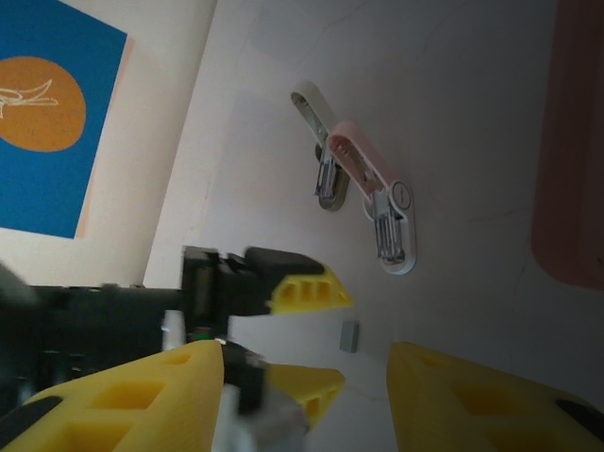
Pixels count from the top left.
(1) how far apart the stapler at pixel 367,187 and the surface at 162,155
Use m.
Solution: 0.632 m.
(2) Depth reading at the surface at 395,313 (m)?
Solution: 0.265 m.
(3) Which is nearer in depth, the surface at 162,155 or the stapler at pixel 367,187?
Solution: The stapler at pixel 367,187.
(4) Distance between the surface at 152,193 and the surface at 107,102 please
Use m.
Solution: 0.195 m.
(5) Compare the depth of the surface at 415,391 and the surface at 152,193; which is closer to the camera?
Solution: The surface at 415,391.
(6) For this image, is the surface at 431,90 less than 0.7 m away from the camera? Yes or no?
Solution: Yes.
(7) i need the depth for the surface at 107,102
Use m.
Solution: 0.710 m.
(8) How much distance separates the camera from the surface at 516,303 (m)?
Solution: 0.205 m.
